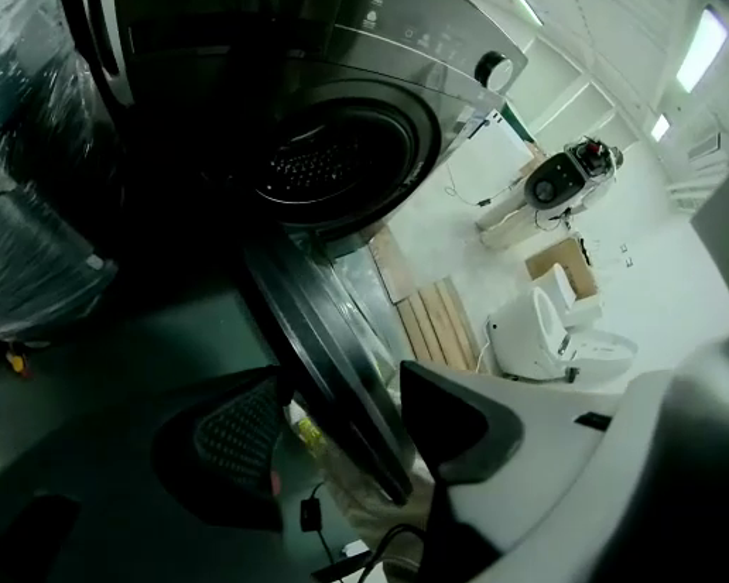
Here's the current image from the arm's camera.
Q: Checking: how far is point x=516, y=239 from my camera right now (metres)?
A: 1.911 m
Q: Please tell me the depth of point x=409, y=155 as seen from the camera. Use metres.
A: 0.399 m
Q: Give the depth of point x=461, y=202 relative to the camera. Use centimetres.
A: 193.2 cm
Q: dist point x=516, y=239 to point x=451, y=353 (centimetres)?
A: 146.1 cm
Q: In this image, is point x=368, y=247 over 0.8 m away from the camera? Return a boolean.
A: true
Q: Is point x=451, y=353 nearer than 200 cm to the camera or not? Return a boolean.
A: true
